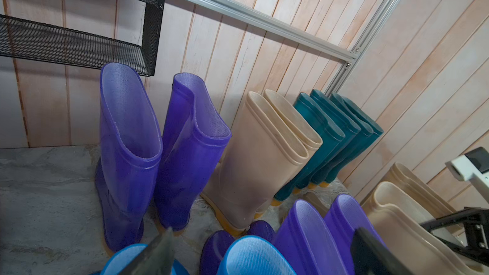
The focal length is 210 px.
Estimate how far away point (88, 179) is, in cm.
42.4
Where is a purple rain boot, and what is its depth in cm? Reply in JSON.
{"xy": [197, 134], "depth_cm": 26.5}
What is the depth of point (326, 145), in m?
0.461
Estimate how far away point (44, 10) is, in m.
0.338
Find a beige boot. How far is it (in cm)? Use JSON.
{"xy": [267, 154], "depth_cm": 35.0}
